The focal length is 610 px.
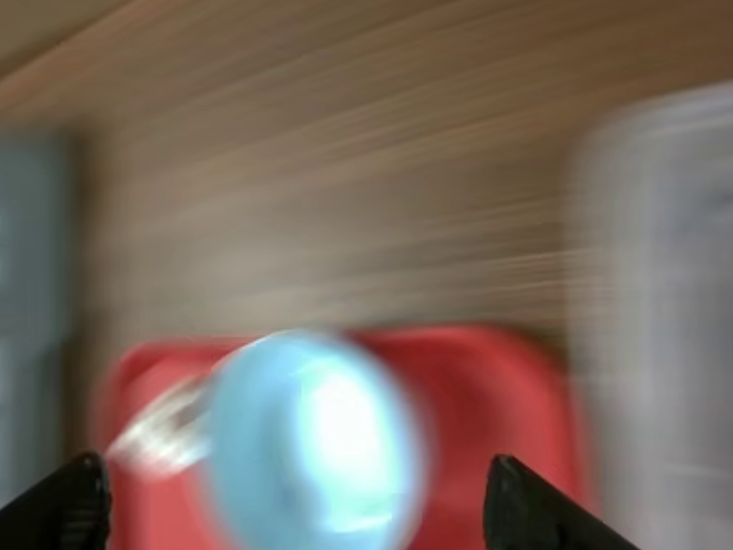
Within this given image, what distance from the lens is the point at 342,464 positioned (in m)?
0.324

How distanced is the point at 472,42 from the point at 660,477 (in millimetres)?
210

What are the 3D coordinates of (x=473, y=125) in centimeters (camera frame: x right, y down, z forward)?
(5.1, -7.3, 30.2)

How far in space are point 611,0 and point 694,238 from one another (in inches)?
4.28

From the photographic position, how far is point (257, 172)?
36.4 centimetres

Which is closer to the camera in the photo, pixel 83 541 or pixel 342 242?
pixel 83 541

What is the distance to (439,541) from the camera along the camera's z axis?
0.990 ft

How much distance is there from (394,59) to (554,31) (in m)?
0.080

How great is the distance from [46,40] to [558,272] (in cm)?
43.1

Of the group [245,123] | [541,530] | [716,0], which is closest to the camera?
[541,530]

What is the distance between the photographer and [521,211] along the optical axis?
11.45 inches

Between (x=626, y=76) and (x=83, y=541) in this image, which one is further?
(x=626, y=76)

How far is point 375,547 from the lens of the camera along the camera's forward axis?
0.289m

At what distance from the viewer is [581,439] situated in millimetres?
276

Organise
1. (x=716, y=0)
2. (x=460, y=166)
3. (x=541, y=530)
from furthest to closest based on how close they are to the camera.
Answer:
(x=460, y=166) → (x=716, y=0) → (x=541, y=530)

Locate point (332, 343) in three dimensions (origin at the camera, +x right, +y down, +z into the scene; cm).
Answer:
(-1.9, 3.7, 33.0)

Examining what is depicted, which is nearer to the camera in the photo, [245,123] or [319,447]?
[319,447]

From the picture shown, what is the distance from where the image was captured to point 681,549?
257 millimetres

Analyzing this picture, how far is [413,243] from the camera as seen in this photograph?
0.316 metres

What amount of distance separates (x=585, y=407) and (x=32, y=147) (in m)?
0.420

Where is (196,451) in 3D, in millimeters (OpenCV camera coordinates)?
(-97, 101, 344)

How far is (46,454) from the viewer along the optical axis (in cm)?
43.6

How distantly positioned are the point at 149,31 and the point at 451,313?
29.2cm
